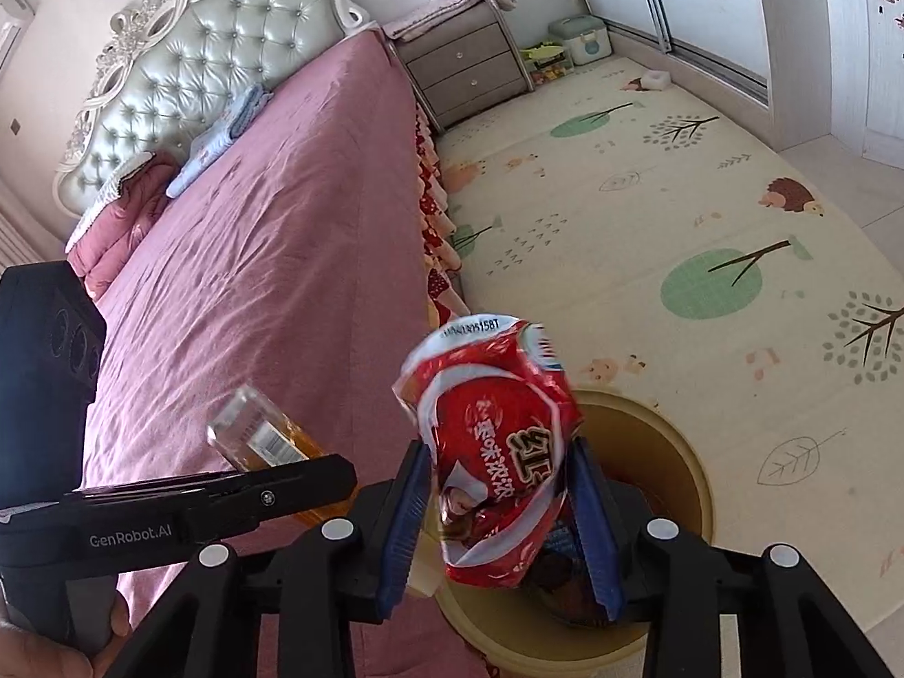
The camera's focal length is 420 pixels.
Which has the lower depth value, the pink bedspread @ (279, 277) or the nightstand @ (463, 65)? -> the pink bedspread
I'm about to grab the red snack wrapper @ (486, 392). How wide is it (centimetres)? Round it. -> 4 cm
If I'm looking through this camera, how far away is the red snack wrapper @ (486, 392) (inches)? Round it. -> 5 in
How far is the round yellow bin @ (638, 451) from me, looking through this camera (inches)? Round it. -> 18 in
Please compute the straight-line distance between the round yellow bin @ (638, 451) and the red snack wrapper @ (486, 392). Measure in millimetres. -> 394 mm
